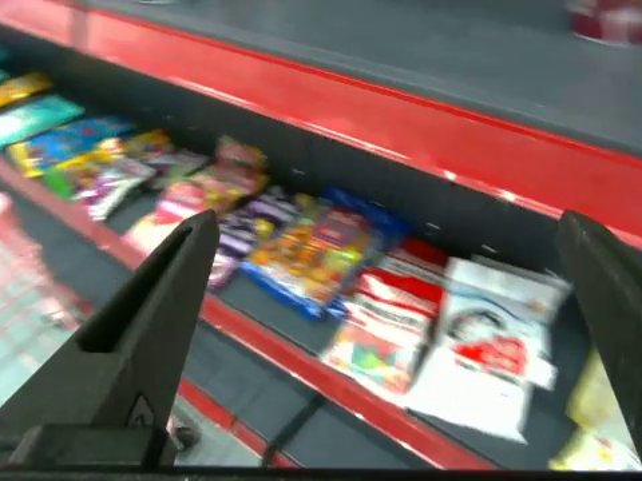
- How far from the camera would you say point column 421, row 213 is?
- Approx. 72.5 centimetres
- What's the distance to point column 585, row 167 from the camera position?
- Approx. 20.1 centimetres
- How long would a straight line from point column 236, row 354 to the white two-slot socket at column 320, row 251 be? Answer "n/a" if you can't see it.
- n/a
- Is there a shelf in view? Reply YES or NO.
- YES
